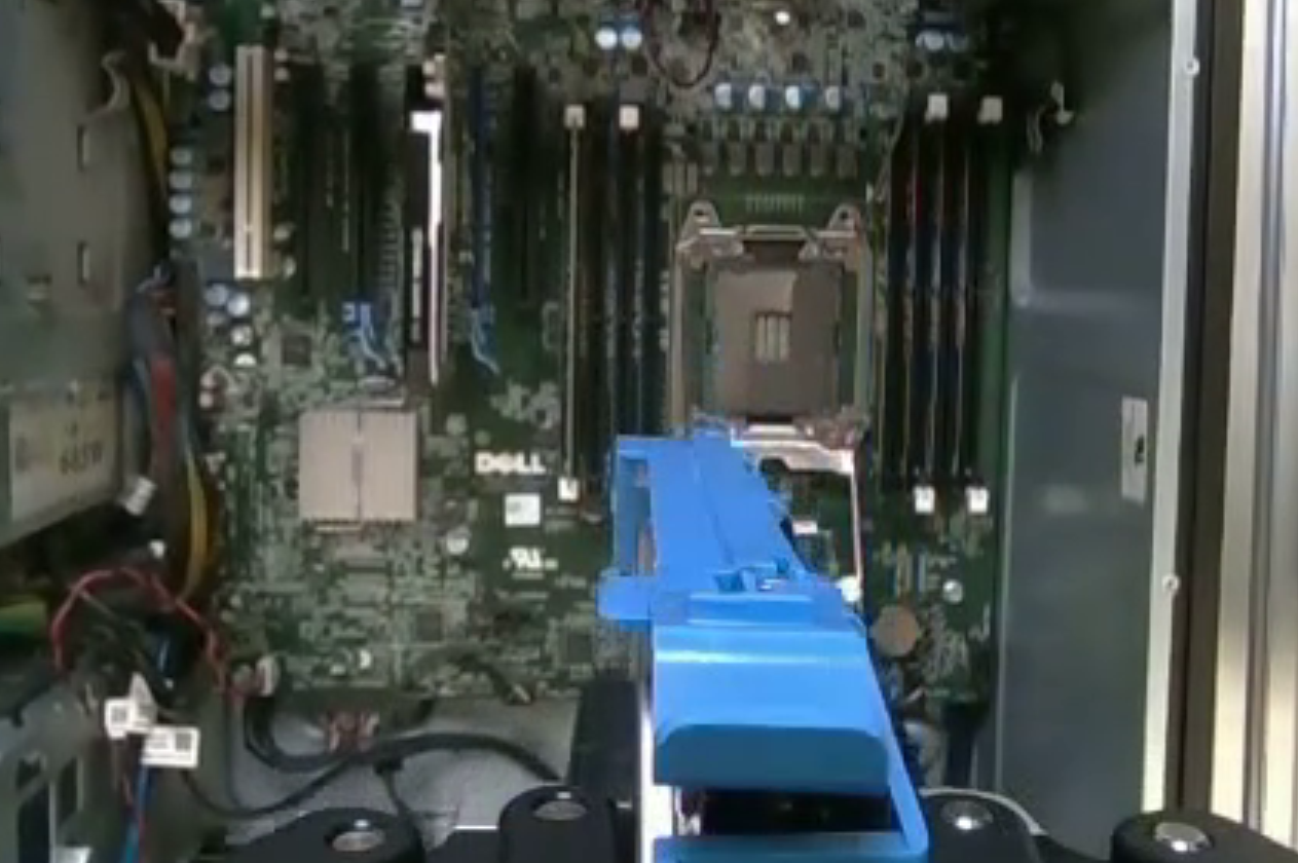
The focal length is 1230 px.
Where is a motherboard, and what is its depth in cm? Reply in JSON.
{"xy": [513, 217], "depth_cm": 47.4}
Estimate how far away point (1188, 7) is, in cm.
33.2
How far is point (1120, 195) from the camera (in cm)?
39.2
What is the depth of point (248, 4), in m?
0.467
